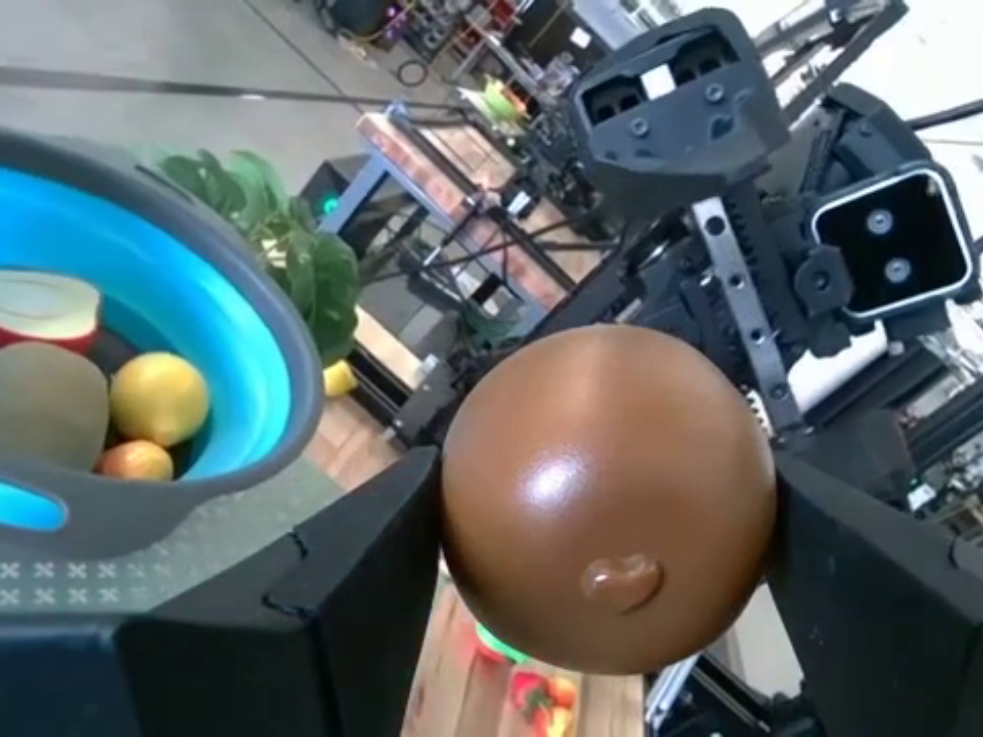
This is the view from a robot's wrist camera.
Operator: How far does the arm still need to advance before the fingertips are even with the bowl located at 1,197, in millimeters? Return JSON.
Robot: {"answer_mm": 203}
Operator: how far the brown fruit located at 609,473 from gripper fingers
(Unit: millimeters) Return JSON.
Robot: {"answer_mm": 28}
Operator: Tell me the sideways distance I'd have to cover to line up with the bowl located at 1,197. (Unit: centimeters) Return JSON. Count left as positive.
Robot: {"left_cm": 24.7}
